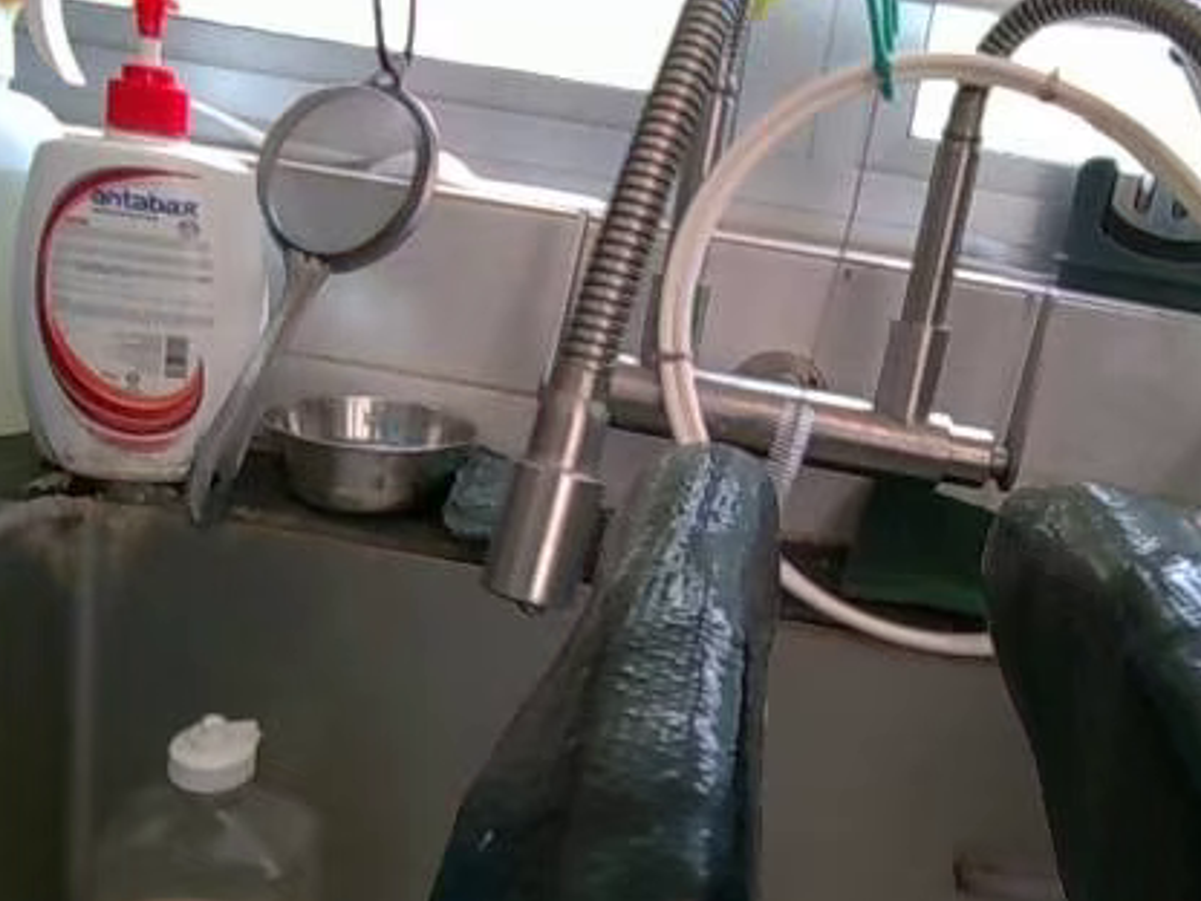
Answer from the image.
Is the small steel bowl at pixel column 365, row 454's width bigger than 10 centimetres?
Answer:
No
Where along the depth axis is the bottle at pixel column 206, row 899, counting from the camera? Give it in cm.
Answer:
Roughly 42.0 centimetres
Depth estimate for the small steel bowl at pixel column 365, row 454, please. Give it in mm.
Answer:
Roughly 453 millimetres
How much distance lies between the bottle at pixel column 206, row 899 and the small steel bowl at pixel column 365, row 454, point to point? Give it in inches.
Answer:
Roughly 6.7 inches
